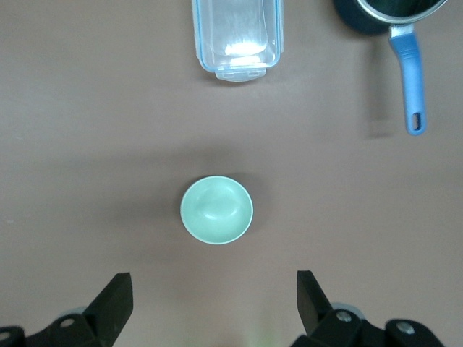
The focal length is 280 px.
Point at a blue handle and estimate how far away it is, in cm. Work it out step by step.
Position in the image: (404, 43)
Endpoints: (402, 34), (421, 133)
Span in the image = sqrt((421 - 402)**2 + (133 - 34)**2) = 101 px
Real span ~ 15.9 cm
Depth = focal length * real span / span in the image = 280 * 15.9 / 101 = 44.1 cm
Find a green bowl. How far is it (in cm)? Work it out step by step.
Position in the image: (215, 207)
Endpoints: (192, 185), (242, 235)
Span in the image = sqrt((242 - 192)**2 + (235 - 185)**2) = 71 px
Real span ~ 13.8 cm
Depth = focal length * real span / span in the image = 280 * 13.8 / 71 = 54.4 cm
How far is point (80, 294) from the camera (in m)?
0.615
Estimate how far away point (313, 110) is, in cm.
52.8
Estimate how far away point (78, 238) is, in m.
0.586
